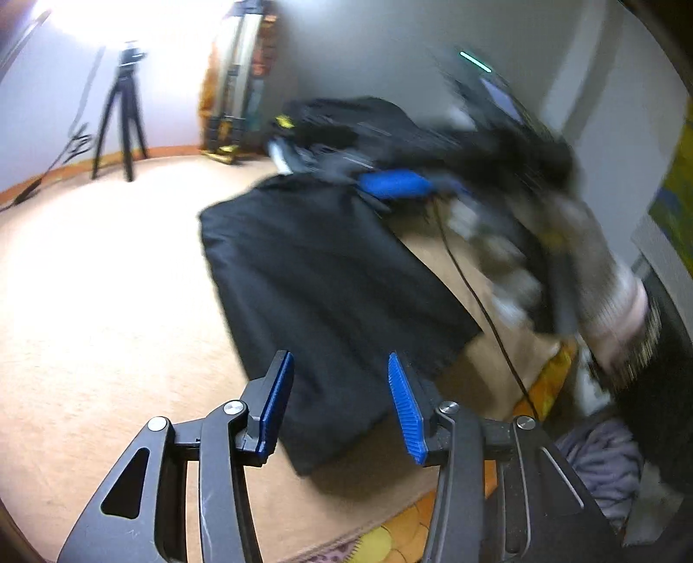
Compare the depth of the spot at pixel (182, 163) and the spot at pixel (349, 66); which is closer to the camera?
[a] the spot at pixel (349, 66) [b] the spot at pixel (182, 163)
[b] the spot at pixel (182, 163)

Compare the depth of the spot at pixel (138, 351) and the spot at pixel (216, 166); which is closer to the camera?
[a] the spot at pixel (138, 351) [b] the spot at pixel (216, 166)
[a] the spot at pixel (138, 351)

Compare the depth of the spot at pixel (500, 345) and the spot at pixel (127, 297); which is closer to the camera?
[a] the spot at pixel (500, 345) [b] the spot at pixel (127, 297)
[b] the spot at pixel (127, 297)

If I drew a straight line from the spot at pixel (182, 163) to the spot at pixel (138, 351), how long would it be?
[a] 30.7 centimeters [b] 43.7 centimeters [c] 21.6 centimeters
[a] 30.7 centimeters

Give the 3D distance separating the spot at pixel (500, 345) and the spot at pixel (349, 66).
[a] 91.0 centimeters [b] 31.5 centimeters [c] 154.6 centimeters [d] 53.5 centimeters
[d] 53.5 centimeters

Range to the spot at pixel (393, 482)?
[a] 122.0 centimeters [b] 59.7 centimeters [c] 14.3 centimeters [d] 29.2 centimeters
[c] 14.3 centimeters

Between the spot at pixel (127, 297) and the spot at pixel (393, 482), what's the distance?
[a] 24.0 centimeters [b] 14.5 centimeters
[a] 24.0 centimeters

